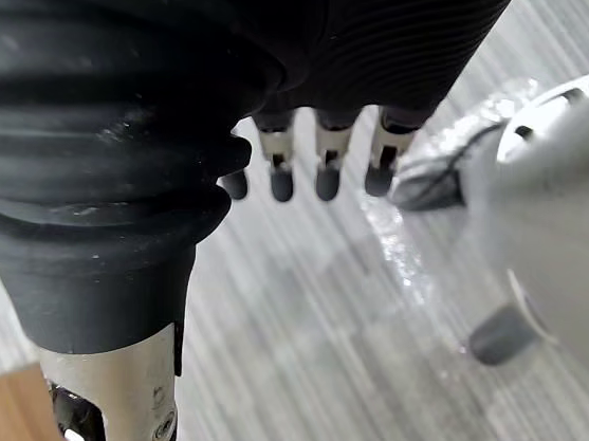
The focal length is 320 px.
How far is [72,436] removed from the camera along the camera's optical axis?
69 millimetres

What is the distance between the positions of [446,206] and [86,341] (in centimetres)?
59.8

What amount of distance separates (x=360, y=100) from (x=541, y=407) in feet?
2.335

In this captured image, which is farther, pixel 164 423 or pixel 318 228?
pixel 318 228

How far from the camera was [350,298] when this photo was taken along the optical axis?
62.9cm

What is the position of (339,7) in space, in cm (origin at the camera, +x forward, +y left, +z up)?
(7.0, -1.0, 4.5)

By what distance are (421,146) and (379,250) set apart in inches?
7.89

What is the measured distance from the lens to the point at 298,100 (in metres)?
0.110

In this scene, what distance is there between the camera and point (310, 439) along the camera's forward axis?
26.40 inches

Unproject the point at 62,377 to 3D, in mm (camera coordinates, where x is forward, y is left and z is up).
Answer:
(66, 49, -33)

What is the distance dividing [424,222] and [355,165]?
16.2cm

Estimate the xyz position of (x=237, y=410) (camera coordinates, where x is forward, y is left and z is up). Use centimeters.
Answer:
(71.5, 12.9, -43.5)

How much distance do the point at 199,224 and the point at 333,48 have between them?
5.5cm

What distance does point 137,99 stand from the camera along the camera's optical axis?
0.050 m

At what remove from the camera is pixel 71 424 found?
0.223ft

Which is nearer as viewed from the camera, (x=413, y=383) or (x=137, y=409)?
(x=137, y=409)

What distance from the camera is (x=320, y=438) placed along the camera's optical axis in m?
0.663

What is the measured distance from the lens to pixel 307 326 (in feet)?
2.156

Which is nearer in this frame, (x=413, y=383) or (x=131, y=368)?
(x=131, y=368)

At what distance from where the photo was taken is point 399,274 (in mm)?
602

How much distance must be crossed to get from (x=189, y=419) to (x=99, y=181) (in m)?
0.883
